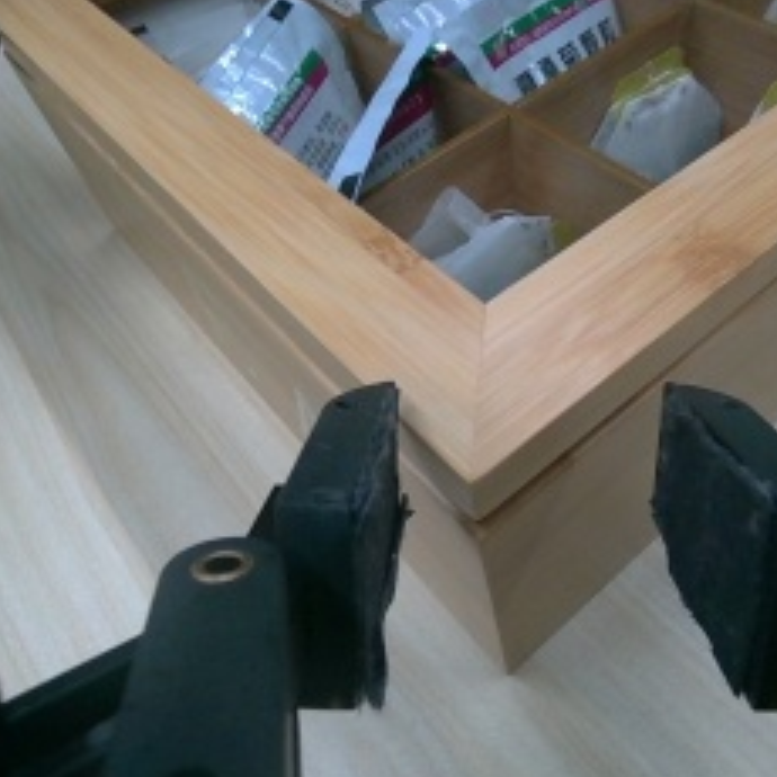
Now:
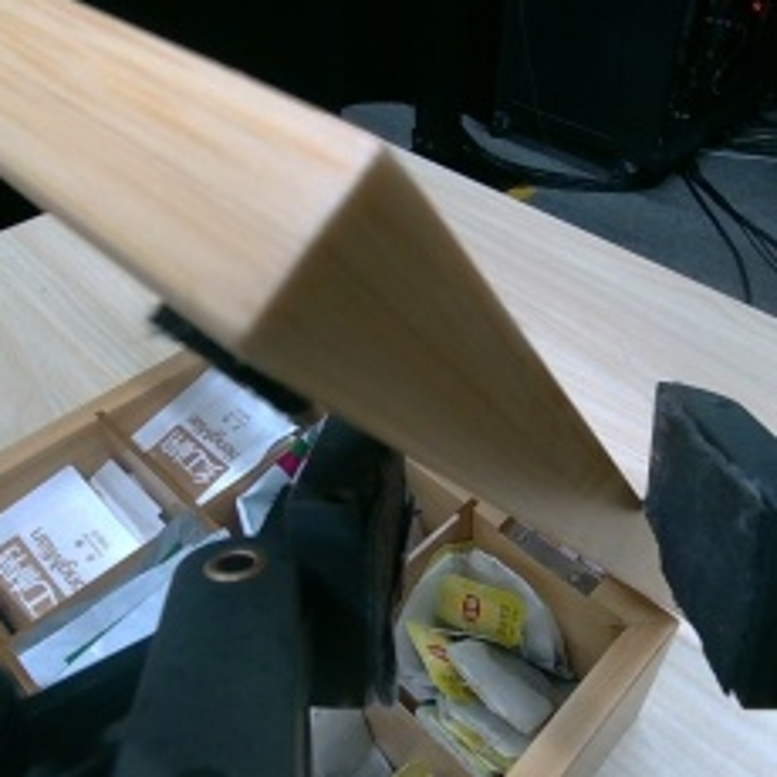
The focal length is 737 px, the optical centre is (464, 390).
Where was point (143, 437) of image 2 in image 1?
out of view
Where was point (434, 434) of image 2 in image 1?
moved
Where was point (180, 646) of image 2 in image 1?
on the gripper
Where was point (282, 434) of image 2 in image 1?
out of view
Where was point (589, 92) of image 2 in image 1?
out of view
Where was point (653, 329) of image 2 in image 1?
out of view
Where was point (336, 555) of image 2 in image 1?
on the gripper
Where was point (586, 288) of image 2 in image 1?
out of view
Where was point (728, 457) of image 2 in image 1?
on the gripper
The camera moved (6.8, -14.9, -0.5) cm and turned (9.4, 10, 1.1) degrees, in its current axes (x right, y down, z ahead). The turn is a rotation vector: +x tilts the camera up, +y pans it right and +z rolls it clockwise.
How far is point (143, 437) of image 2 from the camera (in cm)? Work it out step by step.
In image 1: out of view, so can't triangulate
Depth ≈ 30.6 cm
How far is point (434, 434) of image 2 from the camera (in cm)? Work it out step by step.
In image 1: it moved, so can't triangulate
Depth ≈ 6.0 cm
